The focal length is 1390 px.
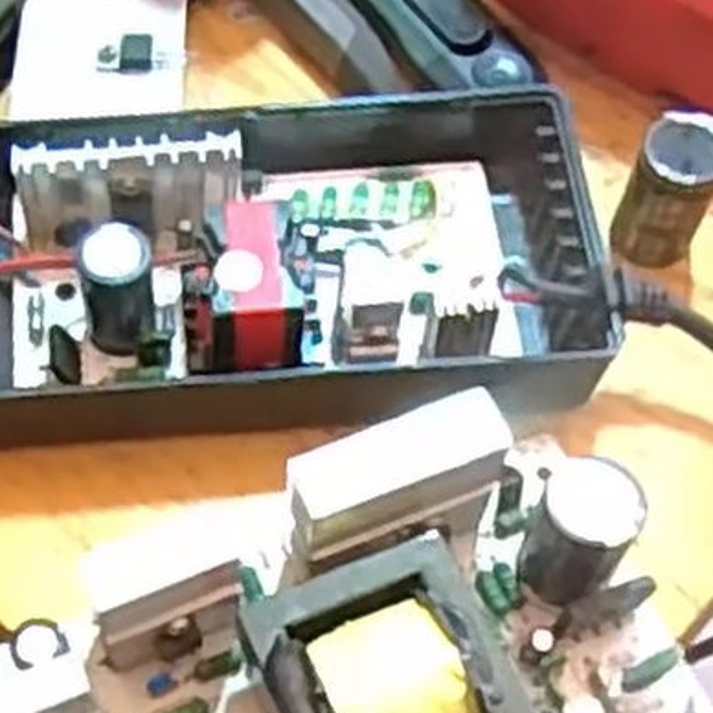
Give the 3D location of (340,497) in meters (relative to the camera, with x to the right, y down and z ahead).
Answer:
(-0.003, 0.029, 0.287)

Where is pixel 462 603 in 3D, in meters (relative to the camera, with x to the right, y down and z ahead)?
(0.022, 0.052, 0.291)

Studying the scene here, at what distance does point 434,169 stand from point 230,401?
0.087 meters

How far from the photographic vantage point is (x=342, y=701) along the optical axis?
27.1 centimetres

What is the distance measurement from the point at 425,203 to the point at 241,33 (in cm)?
9.0

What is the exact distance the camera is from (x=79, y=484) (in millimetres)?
341

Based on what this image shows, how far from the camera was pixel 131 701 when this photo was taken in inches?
12.12

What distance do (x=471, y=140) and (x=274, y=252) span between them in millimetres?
91

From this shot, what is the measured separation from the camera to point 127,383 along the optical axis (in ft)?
1.118

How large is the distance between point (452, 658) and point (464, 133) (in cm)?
16.6

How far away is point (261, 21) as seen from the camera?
1.384ft

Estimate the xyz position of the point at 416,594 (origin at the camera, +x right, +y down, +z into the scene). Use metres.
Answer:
(0.012, 0.050, 0.293)

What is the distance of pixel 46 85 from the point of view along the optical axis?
385mm

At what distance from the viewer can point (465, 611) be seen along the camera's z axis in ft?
0.951

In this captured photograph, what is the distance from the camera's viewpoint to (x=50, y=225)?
35.3 centimetres

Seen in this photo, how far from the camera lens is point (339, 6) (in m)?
0.408
